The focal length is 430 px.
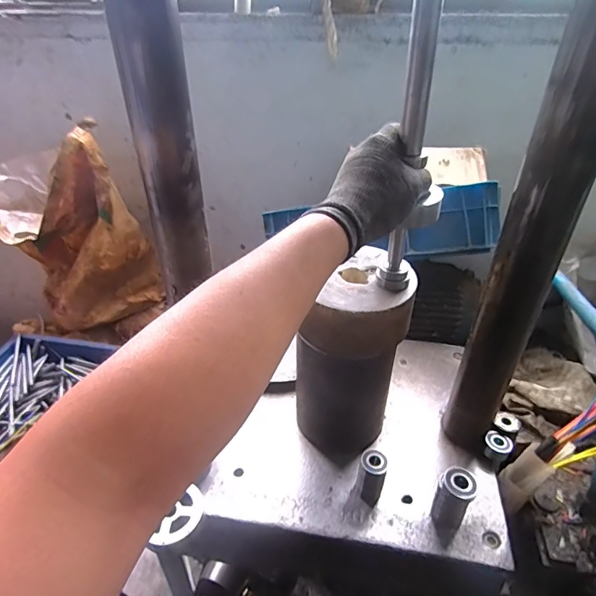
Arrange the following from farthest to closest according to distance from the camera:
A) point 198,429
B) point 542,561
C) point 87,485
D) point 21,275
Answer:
point 21,275
point 542,561
point 198,429
point 87,485

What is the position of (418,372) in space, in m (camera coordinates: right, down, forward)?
(0.209, 0.129, 0.747)

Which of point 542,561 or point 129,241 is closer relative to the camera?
point 542,561

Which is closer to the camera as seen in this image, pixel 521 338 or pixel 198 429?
pixel 198 429

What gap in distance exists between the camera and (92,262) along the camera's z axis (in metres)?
1.073

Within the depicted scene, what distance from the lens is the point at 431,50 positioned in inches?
14.55

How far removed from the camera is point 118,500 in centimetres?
21.7

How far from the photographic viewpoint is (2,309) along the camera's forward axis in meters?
1.573

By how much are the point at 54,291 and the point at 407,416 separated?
1033 millimetres

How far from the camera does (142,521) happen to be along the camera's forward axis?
0.236 metres

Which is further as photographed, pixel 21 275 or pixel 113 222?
pixel 21 275

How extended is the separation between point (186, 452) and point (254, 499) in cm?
35.2

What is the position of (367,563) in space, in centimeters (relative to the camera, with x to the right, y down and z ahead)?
(12.9, 49.7, 80.4)

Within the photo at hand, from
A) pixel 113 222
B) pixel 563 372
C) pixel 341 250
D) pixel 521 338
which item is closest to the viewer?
pixel 341 250

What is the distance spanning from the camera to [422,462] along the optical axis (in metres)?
0.605

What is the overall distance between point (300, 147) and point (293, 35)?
0.801ft

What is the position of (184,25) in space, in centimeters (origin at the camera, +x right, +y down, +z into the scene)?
(-24.4, -58.6, 92.5)

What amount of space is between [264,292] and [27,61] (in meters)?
1.125

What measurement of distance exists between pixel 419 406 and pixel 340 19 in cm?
77.6

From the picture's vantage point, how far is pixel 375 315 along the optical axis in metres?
0.469

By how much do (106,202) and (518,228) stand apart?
91.7cm

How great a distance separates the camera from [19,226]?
1.079m

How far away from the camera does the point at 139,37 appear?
391 mm
